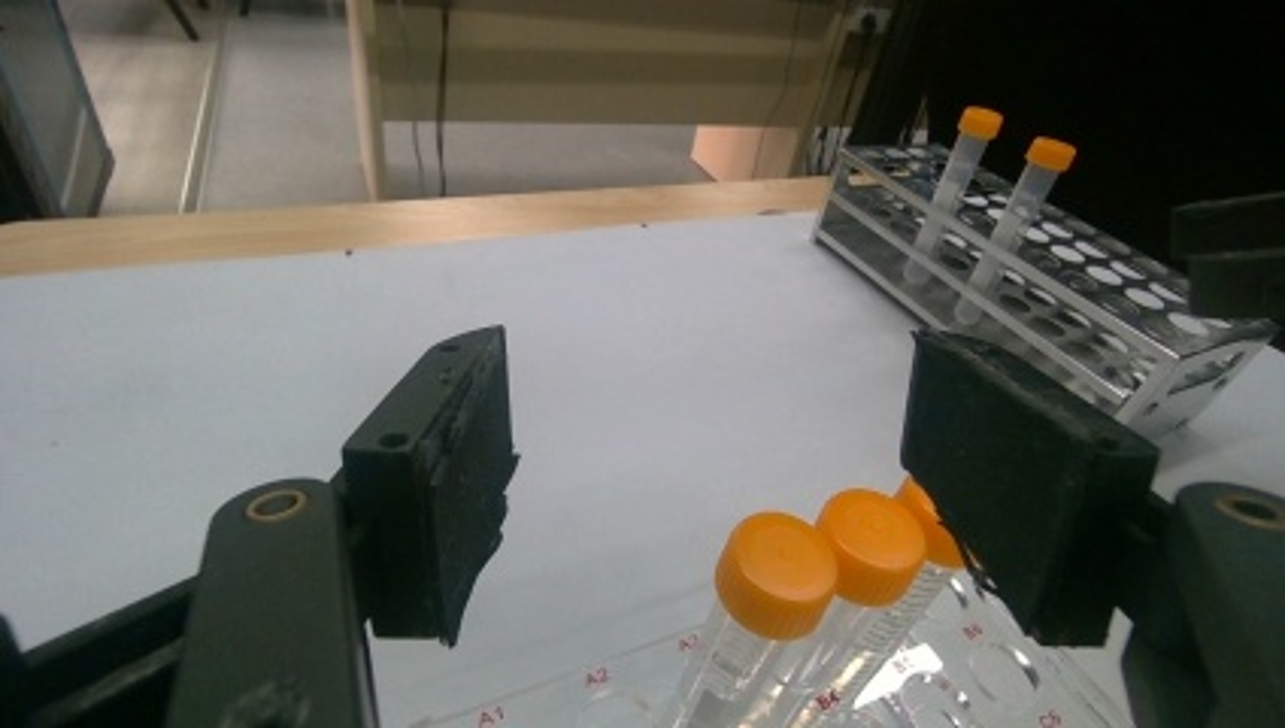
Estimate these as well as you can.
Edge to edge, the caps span 0.02 metres.
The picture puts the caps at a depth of 0.12 metres.
